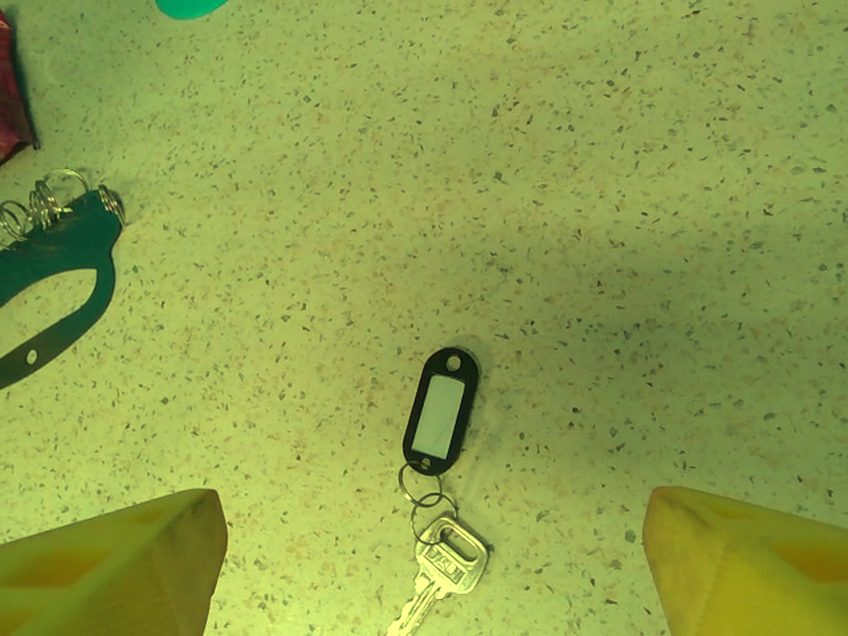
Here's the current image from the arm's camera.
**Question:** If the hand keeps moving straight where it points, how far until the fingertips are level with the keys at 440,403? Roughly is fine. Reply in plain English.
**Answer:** Estimated 96 millimeters.

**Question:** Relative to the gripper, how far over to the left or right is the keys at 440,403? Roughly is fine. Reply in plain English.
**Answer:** Maybe 4 millimeters to the right.

